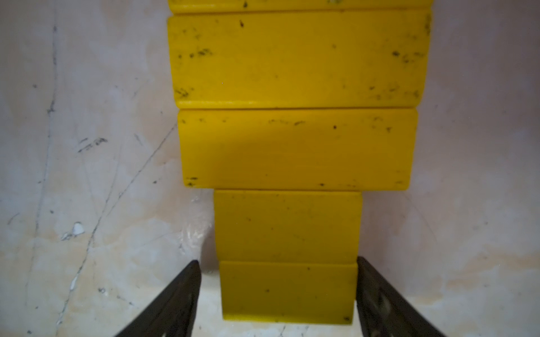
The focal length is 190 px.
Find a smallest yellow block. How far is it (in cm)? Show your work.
Position in the image: (287, 292)
Edge pixels: (221, 293), (355, 292)
Apparent span = √((355 − 221)² + (293 − 292)²) = 134 px
Actual span ≈ 5.9 cm
Depth = focal length × actual span ÷ apparent span = 190 × 5.9 ÷ 134 = 8.4 cm
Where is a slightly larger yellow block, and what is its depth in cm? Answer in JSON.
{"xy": [287, 226], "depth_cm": 7.9}
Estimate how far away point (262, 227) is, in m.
0.08
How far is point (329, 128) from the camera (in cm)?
7.1
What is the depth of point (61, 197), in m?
0.10
